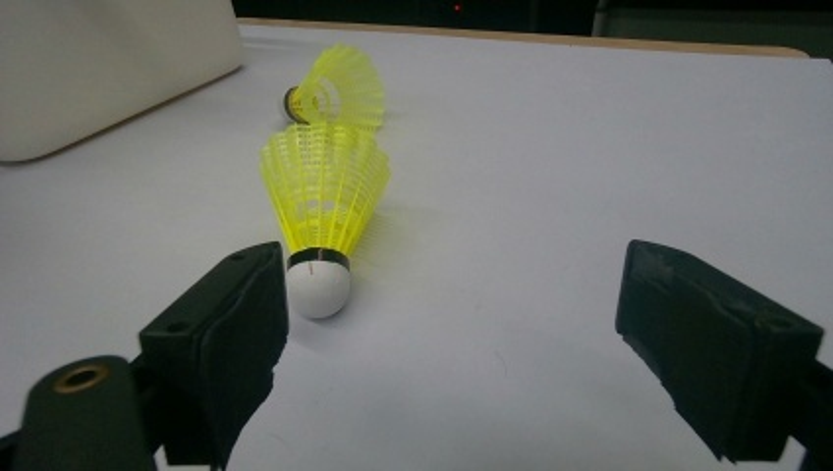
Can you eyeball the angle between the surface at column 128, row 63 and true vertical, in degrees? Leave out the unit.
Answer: 5
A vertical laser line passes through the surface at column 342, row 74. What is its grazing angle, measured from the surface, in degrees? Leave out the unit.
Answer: 0
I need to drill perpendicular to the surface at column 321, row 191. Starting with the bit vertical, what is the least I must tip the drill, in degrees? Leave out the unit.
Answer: 35
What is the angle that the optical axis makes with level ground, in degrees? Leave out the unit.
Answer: 40
